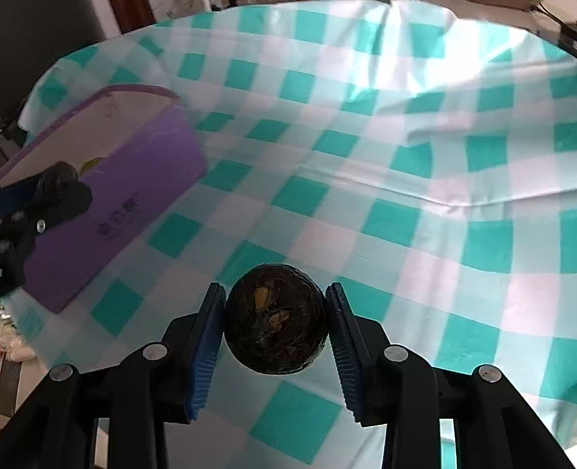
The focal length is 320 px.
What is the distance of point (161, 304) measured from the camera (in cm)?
30.6

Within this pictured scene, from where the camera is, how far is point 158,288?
0.319 meters

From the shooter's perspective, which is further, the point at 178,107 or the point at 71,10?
the point at 71,10

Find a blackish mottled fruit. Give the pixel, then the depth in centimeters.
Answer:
(276, 319), 10.7 centimeters

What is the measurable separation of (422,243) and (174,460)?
1.019ft

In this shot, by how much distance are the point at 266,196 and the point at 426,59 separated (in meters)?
0.323

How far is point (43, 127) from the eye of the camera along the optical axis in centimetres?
41.9

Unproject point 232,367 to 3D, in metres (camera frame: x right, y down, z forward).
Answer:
(-0.047, 0.116, 0.258)

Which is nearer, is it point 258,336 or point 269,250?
point 258,336

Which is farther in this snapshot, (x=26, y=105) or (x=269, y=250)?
(x=26, y=105)

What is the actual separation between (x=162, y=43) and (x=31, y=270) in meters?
0.528

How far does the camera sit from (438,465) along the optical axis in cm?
4.4

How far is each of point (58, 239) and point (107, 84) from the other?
0.361 metres

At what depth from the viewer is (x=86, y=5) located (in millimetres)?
854

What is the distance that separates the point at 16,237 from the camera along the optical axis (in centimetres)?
9.9

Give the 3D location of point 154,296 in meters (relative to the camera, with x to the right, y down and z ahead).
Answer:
(-0.141, 0.067, 0.313)

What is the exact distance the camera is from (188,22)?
522 millimetres

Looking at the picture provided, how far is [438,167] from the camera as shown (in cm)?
36.4
